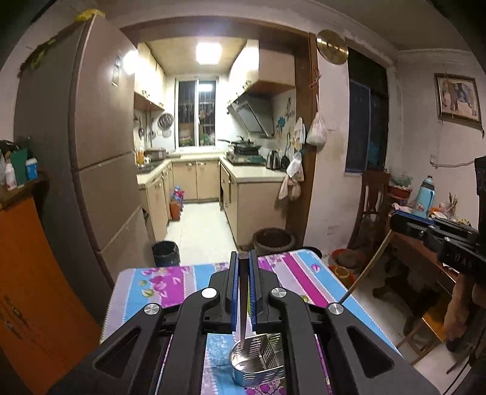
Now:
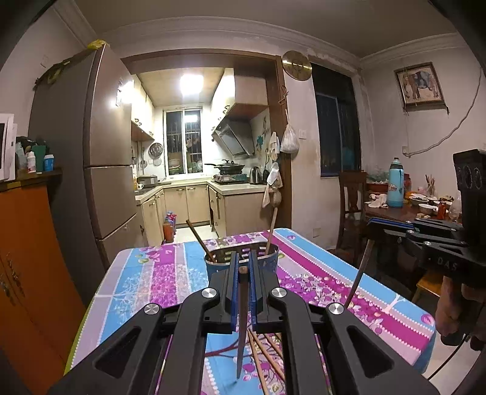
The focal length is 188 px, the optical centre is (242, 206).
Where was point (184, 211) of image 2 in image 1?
[193, 187]
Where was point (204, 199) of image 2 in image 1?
[215, 176]
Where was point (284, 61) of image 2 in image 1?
[319, 40]
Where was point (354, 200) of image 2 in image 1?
[373, 201]
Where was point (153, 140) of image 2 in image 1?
[163, 111]
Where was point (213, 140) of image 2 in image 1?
[228, 113]
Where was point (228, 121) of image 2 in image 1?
[247, 98]
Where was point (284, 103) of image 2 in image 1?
[315, 88]
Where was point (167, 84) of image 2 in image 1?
[180, 51]
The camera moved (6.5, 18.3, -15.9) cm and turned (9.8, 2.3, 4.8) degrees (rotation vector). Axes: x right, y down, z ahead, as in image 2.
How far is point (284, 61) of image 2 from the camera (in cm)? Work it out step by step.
Match in image 1: (319, 40)
Lens distortion: too large to triangulate
Estimated depth ≈ 137.1 cm
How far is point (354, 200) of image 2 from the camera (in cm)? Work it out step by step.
Match in image 1: (373, 201)
Lens distortion: too large to triangulate
Estimated depth ≈ 182.9 cm
